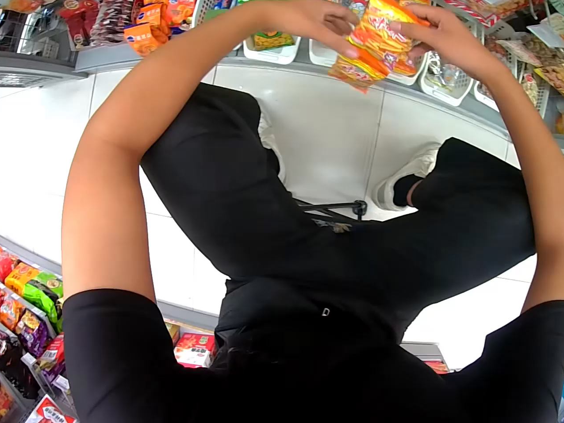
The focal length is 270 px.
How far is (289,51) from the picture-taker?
0.59 metres

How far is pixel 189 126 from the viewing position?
27.4 cm

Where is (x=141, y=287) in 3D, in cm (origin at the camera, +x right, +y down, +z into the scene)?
(-11.1, 5.8, 18.8)

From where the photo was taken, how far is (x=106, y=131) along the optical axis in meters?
0.20

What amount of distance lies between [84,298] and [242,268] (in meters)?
0.31

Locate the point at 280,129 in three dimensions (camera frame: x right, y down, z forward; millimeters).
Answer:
(-3, -231, 746)

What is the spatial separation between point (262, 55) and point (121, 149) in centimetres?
48.5

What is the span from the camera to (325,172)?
76.5cm

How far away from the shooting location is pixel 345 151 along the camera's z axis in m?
0.77

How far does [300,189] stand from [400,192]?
0.28m

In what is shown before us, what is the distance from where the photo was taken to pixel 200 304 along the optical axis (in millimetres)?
920

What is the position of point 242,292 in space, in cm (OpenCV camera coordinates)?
(-7.1, 14.4, 46.6)

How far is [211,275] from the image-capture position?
0.90 meters

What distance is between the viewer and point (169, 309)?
0.86 metres

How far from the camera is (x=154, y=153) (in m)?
0.28
